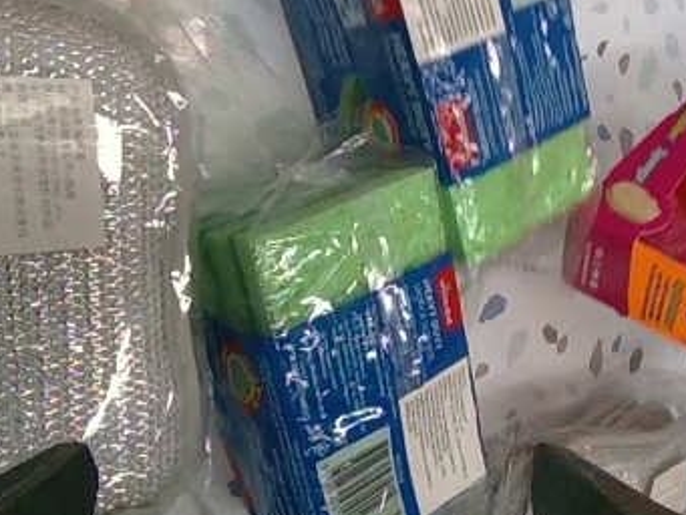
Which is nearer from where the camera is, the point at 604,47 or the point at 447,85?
the point at 447,85

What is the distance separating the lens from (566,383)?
41.2cm

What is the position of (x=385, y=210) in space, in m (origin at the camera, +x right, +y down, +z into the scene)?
(0.013, -0.014, 0.245)

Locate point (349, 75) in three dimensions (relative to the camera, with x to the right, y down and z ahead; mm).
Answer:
(2, -61, 269)

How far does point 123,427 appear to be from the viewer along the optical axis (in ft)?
0.670

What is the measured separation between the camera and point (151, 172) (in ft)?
0.668

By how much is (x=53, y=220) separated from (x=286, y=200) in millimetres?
73

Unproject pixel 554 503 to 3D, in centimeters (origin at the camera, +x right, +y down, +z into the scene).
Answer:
(3.5, 4.1, 12.8)

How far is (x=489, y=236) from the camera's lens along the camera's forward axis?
0.270m

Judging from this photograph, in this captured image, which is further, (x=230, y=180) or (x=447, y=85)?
(x=230, y=180)

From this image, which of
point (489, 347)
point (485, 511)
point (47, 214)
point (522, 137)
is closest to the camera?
point (47, 214)

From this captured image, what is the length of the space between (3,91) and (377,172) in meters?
0.115

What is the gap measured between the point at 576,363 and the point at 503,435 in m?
0.067

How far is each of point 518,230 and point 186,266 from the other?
12.3 centimetres

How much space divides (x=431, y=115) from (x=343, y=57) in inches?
1.58

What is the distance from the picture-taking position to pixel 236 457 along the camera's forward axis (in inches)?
10.82

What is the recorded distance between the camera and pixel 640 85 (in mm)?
419

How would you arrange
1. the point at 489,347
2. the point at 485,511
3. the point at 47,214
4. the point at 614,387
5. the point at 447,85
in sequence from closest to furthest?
the point at 47,214 < the point at 447,85 < the point at 485,511 < the point at 489,347 < the point at 614,387

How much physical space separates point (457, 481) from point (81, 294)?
15.5cm

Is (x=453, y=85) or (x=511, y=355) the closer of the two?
(x=453, y=85)

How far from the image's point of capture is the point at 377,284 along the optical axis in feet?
0.801

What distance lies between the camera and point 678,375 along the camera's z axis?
0.483 meters

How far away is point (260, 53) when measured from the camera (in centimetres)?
28.3
